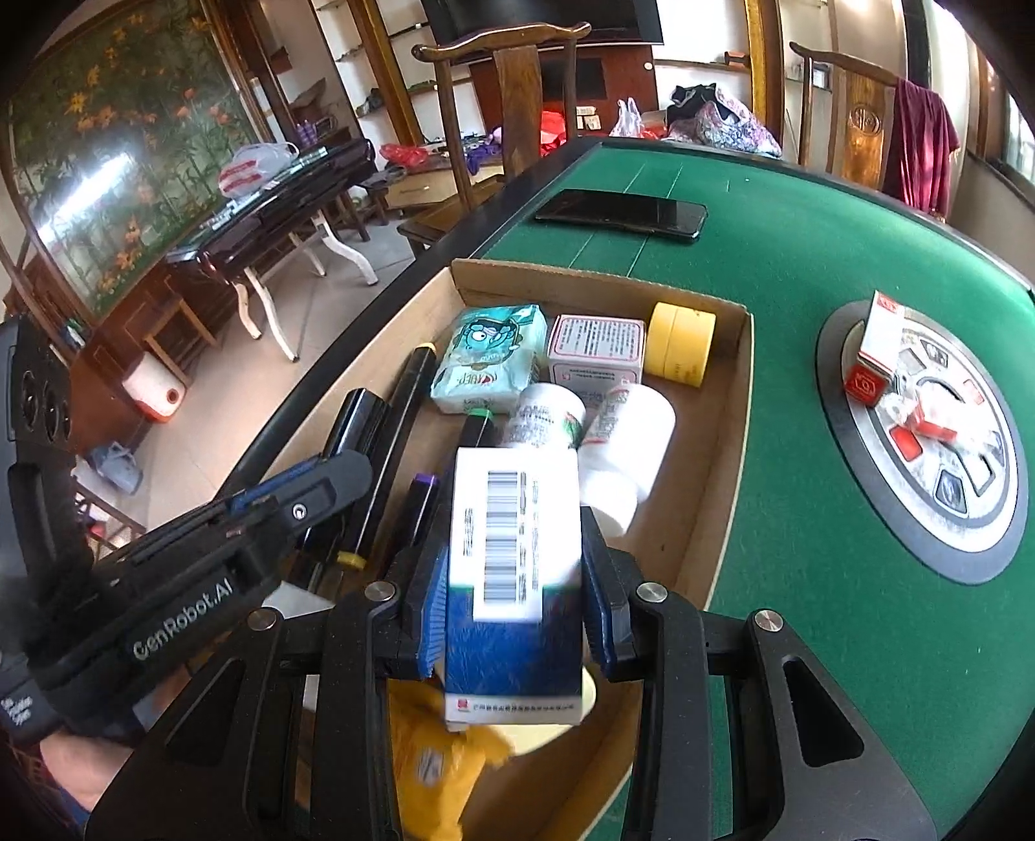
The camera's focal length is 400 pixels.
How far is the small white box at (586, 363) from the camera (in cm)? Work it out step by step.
True size ≈ 4.4 cm
Edge pixels: (547, 361), (642, 367)
Size in the image = sqrt((642 - 547)^2 + (367 - 361)^2) = 95 px
Distance from the camera = focal length * true size / size in the image = 400 * 4.4 / 95 = 18.5 cm
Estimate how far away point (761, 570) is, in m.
0.142
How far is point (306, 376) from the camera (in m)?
0.286
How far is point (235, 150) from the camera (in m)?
1.822
